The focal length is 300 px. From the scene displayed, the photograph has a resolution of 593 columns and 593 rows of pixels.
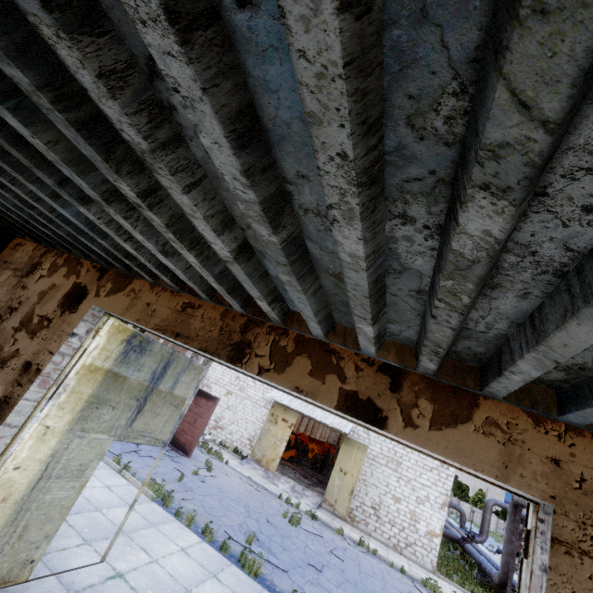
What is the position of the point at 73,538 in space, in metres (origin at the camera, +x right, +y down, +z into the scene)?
(-4.43, 4.81, 5.89)

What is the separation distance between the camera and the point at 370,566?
12047 millimetres

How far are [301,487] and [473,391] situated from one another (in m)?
19.7

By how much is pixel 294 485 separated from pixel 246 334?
19.1 m

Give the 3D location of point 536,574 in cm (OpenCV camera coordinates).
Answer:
(170, 196, 210)

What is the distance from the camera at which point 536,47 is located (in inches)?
23.9

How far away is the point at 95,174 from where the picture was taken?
2.19 m

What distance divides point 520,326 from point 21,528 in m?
6.55

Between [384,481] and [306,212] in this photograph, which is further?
[384,481]

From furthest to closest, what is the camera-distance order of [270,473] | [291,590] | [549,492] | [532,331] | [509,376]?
[270,473] → [291,590] → [549,492] → [509,376] → [532,331]

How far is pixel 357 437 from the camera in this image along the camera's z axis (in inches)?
766

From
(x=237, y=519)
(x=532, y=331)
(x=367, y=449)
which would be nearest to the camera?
(x=532, y=331)

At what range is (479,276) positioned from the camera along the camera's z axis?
1.28 m

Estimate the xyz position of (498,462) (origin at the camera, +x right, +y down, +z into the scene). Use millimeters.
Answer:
(1580, 1304, 2324)

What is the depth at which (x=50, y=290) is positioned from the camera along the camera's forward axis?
4844mm

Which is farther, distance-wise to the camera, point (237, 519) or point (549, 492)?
point (237, 519)

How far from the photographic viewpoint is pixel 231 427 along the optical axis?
21.9 meters

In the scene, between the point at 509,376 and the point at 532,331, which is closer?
the point at 532,331

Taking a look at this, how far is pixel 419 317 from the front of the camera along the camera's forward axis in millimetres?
2178

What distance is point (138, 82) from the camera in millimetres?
1297

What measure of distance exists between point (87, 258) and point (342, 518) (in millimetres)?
19292

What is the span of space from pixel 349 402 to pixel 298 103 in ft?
8.16

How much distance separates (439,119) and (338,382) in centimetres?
244
